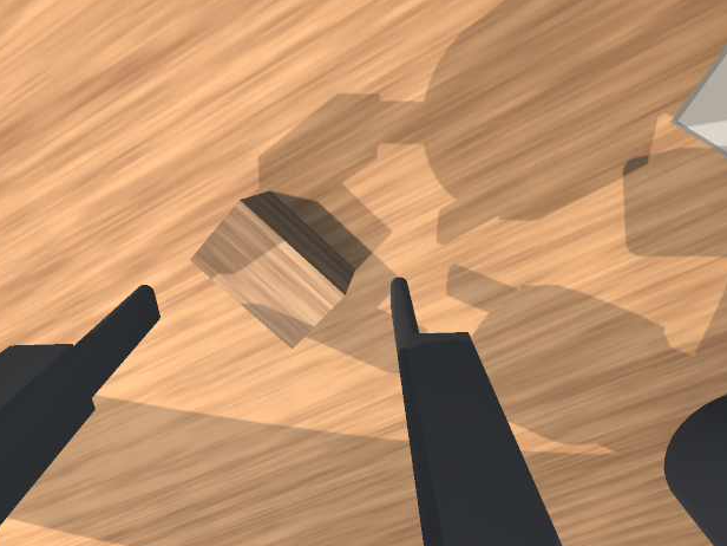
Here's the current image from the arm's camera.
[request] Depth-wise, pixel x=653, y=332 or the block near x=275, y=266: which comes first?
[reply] block near x=275, y=266
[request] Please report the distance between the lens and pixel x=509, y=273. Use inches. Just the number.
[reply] 7.2
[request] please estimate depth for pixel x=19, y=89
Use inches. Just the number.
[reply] 7.1
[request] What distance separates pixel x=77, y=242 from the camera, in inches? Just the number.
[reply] 7.8
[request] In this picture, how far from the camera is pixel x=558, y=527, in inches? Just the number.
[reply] 8.5
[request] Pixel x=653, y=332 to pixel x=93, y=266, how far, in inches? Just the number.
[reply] 10.0
